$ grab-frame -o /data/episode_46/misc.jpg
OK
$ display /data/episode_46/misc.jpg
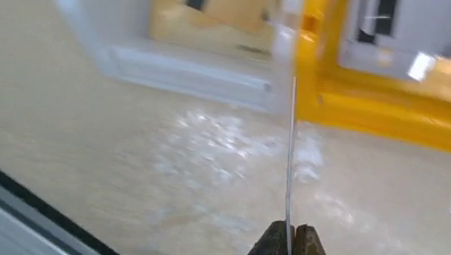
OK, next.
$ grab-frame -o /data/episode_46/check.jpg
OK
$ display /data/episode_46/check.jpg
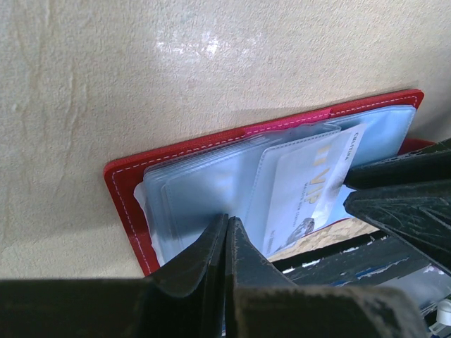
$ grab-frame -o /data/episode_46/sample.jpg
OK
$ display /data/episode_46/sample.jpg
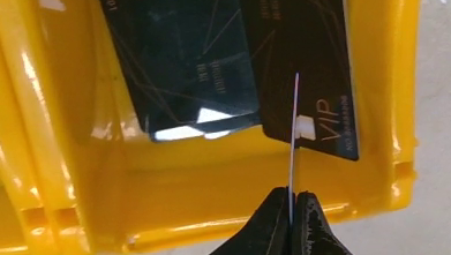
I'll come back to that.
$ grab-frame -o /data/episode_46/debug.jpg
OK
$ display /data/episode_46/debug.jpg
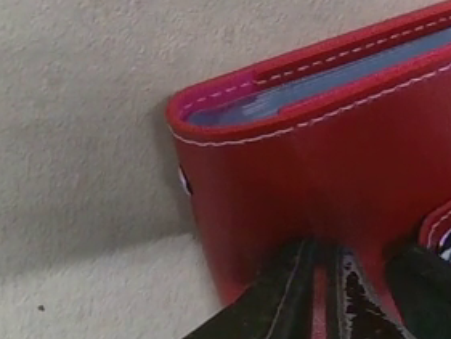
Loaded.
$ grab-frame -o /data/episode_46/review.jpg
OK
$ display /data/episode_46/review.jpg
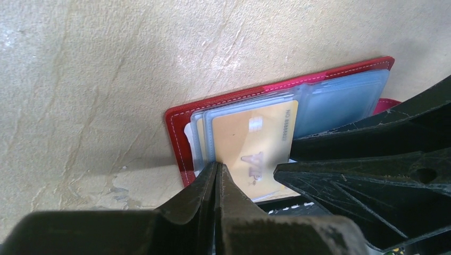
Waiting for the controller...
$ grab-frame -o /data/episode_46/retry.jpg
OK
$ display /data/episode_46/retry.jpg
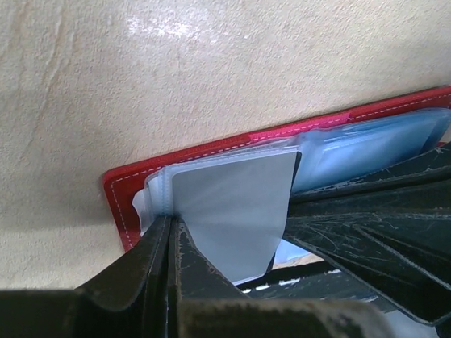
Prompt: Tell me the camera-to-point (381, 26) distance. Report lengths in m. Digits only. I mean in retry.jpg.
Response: 0.127

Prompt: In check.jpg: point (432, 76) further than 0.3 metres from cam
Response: No

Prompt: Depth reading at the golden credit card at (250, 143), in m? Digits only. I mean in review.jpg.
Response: 0.147

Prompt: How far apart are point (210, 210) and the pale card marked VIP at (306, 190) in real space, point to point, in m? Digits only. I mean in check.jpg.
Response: 0.053

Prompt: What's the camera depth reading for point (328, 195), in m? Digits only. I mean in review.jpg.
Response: 0.144

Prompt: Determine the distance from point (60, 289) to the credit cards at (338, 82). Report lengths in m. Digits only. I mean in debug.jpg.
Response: 0.070

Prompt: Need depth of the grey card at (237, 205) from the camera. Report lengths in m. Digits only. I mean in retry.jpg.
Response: 0.153

